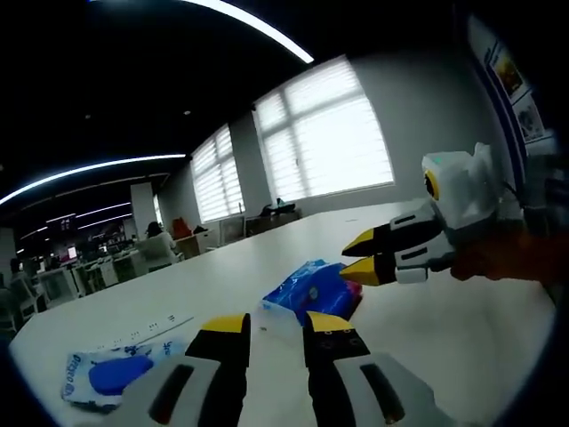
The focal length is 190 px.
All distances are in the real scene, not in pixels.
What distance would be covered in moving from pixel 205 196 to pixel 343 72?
357.5cm

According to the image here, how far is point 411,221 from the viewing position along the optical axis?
16.1cm

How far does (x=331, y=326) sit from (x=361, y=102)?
94.23 inches

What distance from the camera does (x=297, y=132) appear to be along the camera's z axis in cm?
233.4

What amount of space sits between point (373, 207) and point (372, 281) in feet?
4.210

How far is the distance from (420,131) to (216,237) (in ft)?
10.653

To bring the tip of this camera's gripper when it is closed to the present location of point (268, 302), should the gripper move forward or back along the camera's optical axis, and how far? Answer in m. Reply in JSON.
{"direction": "forward", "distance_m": 0.081}

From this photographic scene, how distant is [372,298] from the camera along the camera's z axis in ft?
0.795

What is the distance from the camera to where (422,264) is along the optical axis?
12.3 cm

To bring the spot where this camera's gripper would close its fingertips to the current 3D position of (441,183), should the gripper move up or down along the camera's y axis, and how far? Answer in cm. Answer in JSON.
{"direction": "up", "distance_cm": 8.2}

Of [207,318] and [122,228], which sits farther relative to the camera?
[122,228]

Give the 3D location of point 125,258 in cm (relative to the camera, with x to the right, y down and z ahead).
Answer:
(-235.7, 49.3, 208.7)

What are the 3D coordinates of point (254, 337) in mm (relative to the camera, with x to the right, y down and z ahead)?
(-36, 148, 216)

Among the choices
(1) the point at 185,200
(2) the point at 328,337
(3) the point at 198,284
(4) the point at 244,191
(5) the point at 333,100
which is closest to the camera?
(2) the point at 328,337

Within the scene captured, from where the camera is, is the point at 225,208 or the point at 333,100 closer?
the point at 333,100

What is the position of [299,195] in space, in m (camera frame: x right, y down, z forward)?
(0.234, -0.413, 2.531)

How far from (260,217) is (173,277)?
1.898 metres

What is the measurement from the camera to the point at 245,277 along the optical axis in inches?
18.17

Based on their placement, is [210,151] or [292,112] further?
[210,151]

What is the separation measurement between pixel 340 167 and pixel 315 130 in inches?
23.85

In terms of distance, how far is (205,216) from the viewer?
13.303ft

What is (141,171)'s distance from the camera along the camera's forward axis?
366.0 cm

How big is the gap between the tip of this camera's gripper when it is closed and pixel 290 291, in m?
0.087

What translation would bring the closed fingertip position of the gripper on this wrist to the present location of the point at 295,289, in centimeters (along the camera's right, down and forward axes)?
(1.8, 2.3, 8.5)

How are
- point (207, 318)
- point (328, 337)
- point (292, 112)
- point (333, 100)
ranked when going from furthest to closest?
point (292, 112), point (333, 100), point (207, 318), point (328, 337)

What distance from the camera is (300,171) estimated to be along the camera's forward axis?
2.441m

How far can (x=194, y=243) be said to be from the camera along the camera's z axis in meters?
2.844
